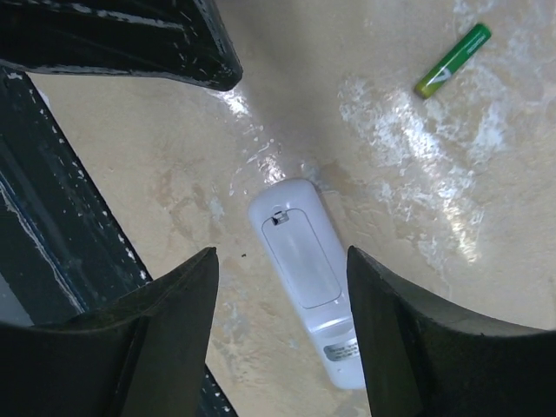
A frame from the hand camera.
Question: Report the depth value at the green battery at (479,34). Round it.
Answer: 0.17 m

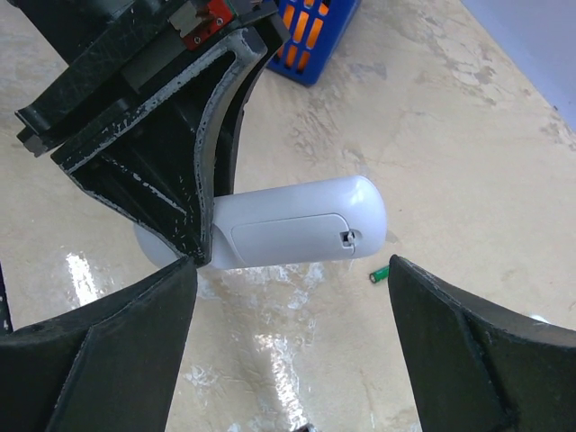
Question: Report the depth value at the green battery. Round it.
Answer: 0.33 m

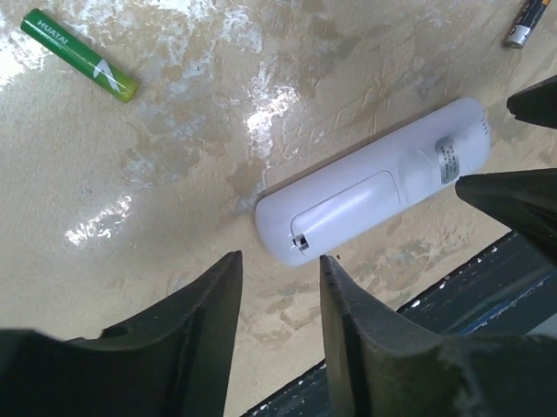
Question: Report the depth value at the green battery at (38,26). Round it.
Answer: 0.13 m

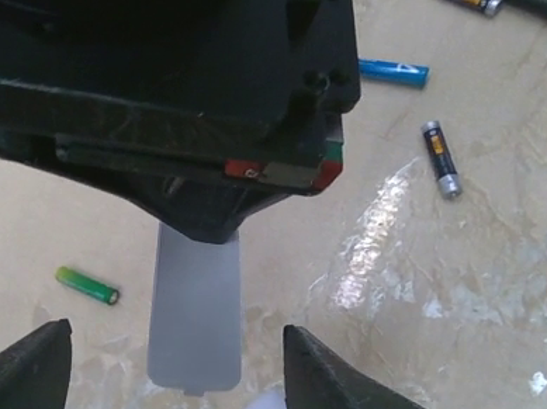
Question: Report the depth value at the blue battery at (408,75). Round it.
Answer: 0.30 m

